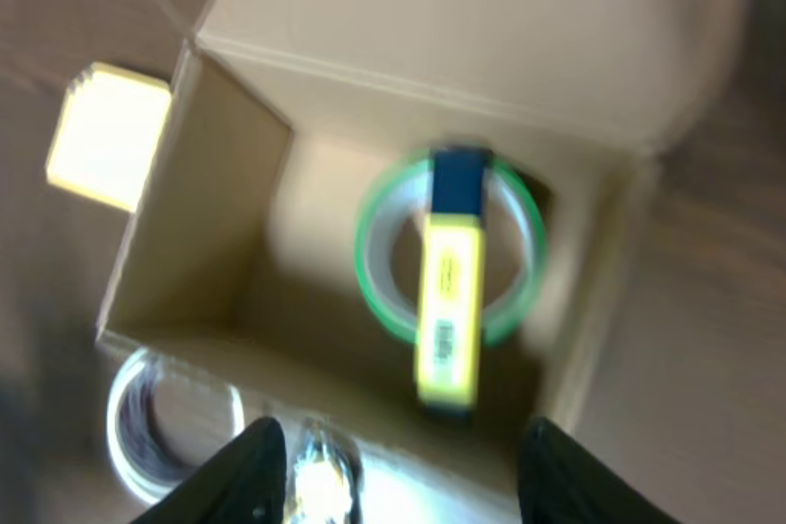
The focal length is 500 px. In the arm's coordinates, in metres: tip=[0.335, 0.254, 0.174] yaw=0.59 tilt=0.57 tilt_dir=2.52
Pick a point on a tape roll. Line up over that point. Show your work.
Tape roll: at (400, 198)
Where the gripper would land: (461, 384)
Offset right in the picture ≈ -0.029 m
Offset up in the picture ≈ 0.084 m
Picture right, in the arm's axes = (cos(yaw), sin(yaw)) = (cos(0.59), sin(0.59)) = (0.831, 0.556)
Picture up, in the arm's axes = (-sin(yaw), cos(yaw)) = (-0.556, 0.831)
Move = offset right * picture right + offset up * picture up = -0.029 * (0.831, 0.556) + 0.084 * (-0.556, 0.831) = (-0.071, 0.054) m
Goal = tip + move = (0.335, 0.254) + (-0.071, 0.054) = (0.264, 0.308) m
Distance to move = sqrt((-0.071)^2 + 0.054^2) = 0.089 m
Lined up before the move (within 0.02 m)? 0.089 >= 0.02, so no
